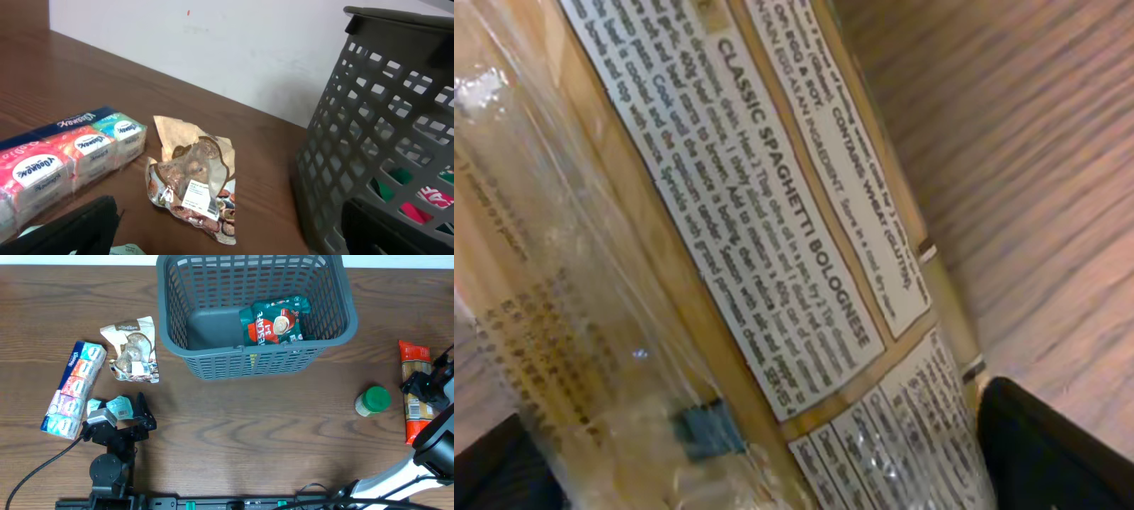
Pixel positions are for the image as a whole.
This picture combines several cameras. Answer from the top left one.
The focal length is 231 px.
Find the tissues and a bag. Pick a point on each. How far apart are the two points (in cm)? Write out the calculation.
Tissues: at (63, 159), depth ~ 22.4 cm
Bag: at (195, 185), depth ~ 29.6 cm
Difference in the image plane ~ 12.6 cm
Depth difference = 29.6 - 22.4 = 7.2 cm
Straight-line distance = sqrt(difference in the image plane**2 + depth difference**2) = sqrt(12.6**2 + 7.2**2) = 14.5 cm
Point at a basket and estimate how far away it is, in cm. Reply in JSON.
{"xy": [375, 142], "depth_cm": 21.2}
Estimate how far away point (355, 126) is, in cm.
24.9
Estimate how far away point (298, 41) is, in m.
0.53
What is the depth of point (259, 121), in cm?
57.7
